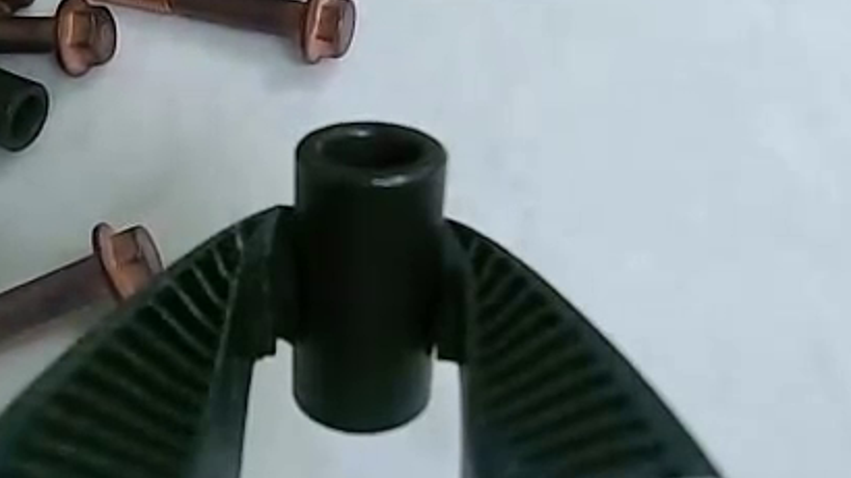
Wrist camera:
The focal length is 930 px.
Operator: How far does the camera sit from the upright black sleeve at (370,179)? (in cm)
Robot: 12.8
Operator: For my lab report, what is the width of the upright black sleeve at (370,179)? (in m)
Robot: 0.020
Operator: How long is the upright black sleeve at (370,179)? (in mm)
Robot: 46
